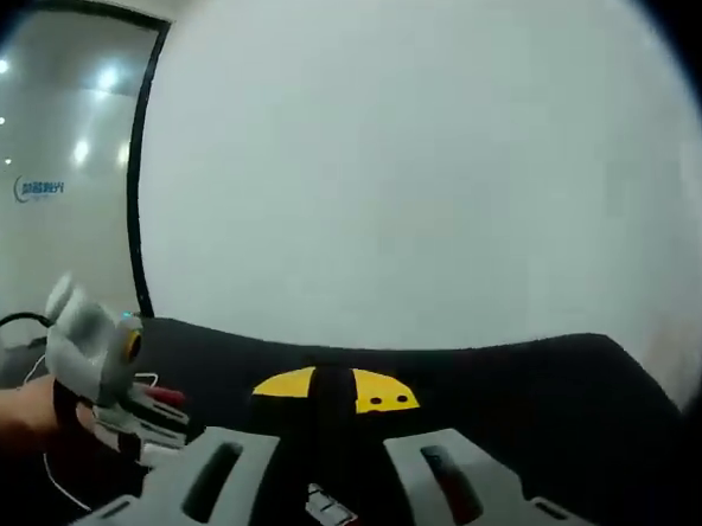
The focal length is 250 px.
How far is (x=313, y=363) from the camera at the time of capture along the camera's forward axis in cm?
35.2

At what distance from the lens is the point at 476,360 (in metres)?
0.274

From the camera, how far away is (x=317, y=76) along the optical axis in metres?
0.360

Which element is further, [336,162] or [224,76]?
[224,76]

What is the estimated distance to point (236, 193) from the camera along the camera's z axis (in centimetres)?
46.0

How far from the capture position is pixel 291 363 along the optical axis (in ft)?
1.173

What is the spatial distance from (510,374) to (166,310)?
90.7 cm

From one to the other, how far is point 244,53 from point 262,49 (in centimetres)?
6.4

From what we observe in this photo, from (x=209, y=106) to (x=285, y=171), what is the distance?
35.3 cm

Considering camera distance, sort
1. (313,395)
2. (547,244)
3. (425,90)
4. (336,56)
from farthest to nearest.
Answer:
(336,56) > (425,90) > (547,244) > (313,395)

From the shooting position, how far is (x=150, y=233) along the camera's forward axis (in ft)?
2.140

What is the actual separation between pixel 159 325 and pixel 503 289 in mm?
864

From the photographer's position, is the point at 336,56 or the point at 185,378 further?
the point at 336,56

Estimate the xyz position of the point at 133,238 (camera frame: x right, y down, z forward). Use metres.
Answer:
(-0.819, -0.086, 0.682)

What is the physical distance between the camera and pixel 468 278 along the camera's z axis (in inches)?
12.37

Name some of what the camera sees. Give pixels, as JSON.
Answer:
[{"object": "white-and-red connector", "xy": [327, 511]}, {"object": "glass partition", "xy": [43, 185]}]

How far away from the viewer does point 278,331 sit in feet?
1.488

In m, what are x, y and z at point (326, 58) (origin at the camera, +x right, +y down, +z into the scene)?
(-0.038, -0.376, 0.347)
